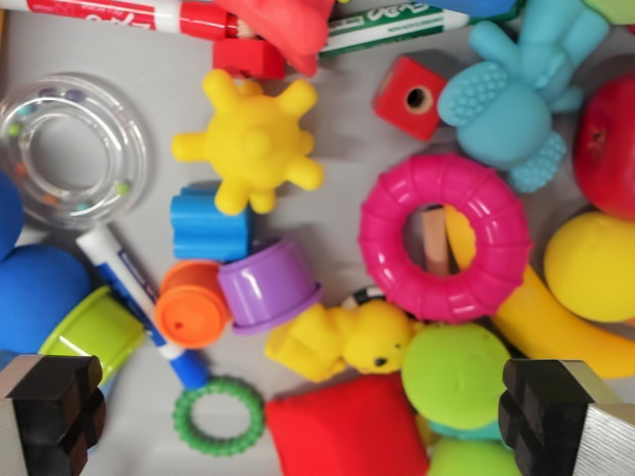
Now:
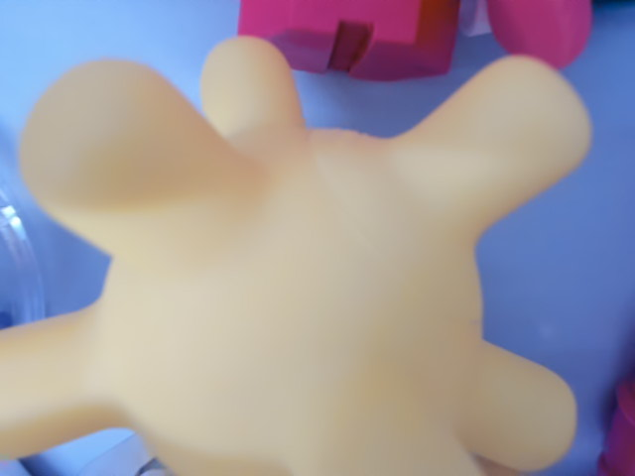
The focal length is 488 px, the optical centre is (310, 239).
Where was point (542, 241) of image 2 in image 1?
[332, 141]
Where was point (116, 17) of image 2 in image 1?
[170, 53]
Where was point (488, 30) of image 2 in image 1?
[291, 64]
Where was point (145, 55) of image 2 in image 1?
[180, 67]
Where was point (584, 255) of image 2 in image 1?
[350, 147]
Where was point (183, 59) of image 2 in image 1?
[193, 68]
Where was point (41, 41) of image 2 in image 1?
[142, 61]
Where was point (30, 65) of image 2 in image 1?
[138, 70]
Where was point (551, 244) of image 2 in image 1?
[336, 143]
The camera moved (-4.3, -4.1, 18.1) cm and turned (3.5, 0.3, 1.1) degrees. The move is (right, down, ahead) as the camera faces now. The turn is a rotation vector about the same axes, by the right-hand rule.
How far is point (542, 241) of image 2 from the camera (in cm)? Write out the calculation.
Match in image 1: (332, 141)
Lens distortion: small
Without the rotation = (332, 141) rotated by (-3.5, -0.3, -1.1) degrees = (328, 171)
Disparity in x = 328 - 542 = -214 px
Pixels from centre = 328 - 310 = 18 px
Depth = (focal length * move right - pixels from centre * move ahead) / disparity = (488 * (-4.3) - 18 * 18.1) / (-214) = (-2098.4 - 325.8) / (-214) = -2424.2 / (-214) = 11.3 cm
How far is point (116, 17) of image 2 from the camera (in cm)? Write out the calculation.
Match in image 1: (170, 53)
Lens distortion: small
Without the rotation = (170, 53) rotated by (-3.5, -0.3, -1.1) degrees = (167, 89)
Disparity in y = 89 - 17 = 72 px
Pixels from centre = 89 - 239 = -150 px
Depth = (focal length * move down - pixels from centre * move ahead) / disparity = (488 * (-4.1) - (-150) * 18.1) / 72 = (-2000.8 - (-2715)) / 72 = 714.2 / 72 = 9.9 cm
